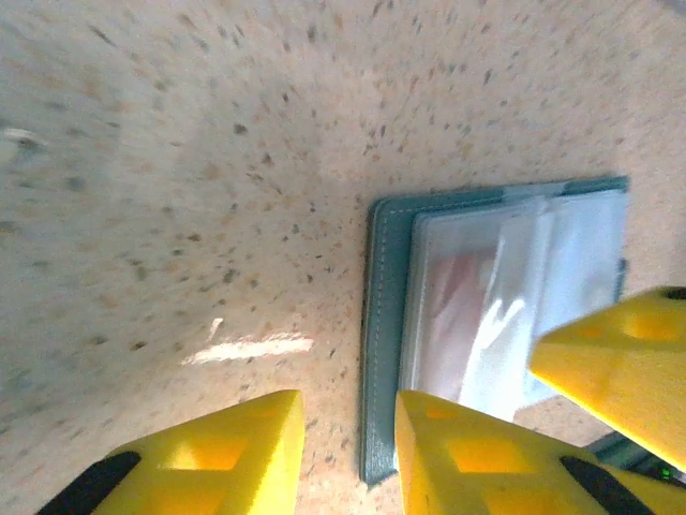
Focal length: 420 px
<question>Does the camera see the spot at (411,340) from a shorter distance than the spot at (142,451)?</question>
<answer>No</answer>
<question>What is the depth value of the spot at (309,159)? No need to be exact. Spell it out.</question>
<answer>One hundred seven millimetres</answer>
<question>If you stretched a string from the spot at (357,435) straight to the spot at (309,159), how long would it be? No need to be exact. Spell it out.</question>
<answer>Ninety-eight millimetres</answer>
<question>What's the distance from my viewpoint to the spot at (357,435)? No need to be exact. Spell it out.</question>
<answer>One hundred forty-eight millimetres</answer>
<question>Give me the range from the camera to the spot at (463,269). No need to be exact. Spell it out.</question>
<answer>One hundred thirty-seven millimetres</answer>
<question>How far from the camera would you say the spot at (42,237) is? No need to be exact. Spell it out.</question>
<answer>Seventy-nine millimetres</answer>
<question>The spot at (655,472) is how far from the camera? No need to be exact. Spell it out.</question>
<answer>Three hundred sixty-eight millimetres</answer>
